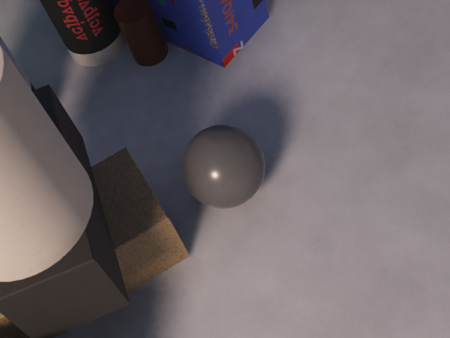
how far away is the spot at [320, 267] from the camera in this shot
46.0 centimetres
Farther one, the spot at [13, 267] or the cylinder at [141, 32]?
the cylinder at [141, 32]
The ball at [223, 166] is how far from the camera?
45.6 centimetres
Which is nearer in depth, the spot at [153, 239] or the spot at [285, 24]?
the spot at [153, 239]
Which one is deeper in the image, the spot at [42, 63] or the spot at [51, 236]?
the spot at [42, 63]
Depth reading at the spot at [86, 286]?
38.3 centimetres
